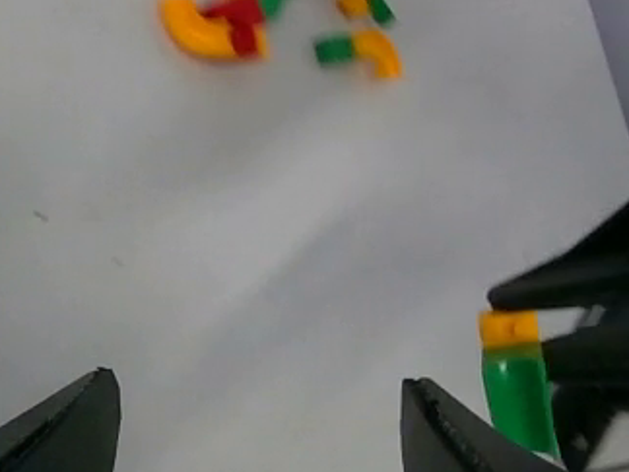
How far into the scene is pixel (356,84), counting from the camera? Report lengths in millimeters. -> 489
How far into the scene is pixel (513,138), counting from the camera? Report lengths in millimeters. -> 630
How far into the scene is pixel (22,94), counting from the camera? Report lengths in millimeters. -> 324
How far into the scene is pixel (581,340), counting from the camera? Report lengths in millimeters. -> 206
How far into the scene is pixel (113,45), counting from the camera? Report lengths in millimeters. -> 360
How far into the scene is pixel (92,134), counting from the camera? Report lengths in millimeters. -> 346
